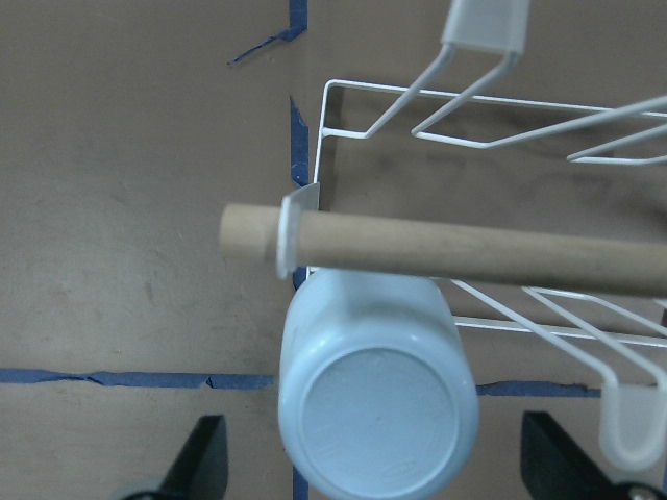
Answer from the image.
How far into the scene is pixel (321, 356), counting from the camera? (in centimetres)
13.2

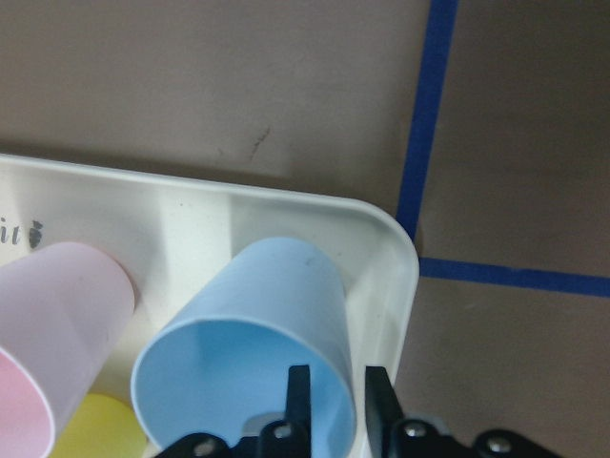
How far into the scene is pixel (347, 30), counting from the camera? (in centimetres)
17.3

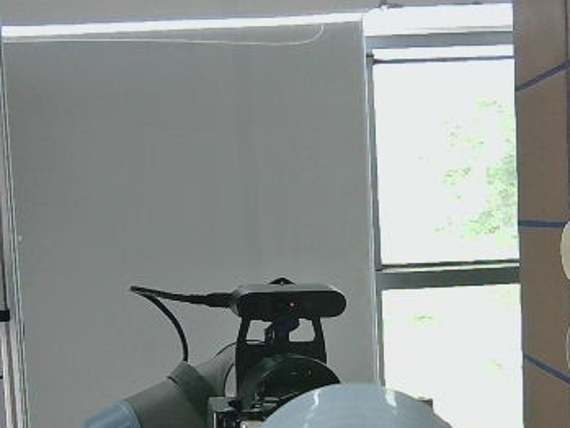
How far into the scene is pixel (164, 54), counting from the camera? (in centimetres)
234.8

